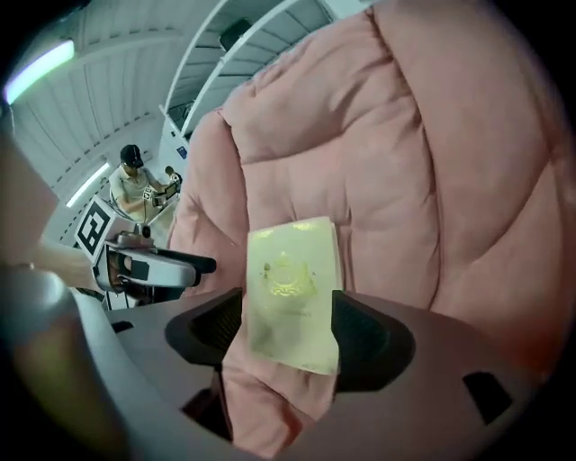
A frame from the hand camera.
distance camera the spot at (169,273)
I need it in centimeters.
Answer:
about 10.1 cm
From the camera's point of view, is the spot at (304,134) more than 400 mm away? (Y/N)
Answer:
N
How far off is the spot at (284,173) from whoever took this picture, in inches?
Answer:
about 9.1 in
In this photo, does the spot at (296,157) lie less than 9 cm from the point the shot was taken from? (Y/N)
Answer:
N
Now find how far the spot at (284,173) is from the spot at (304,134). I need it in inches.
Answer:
about 2.9 in
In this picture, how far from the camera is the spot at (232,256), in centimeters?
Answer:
about 29.4 cm
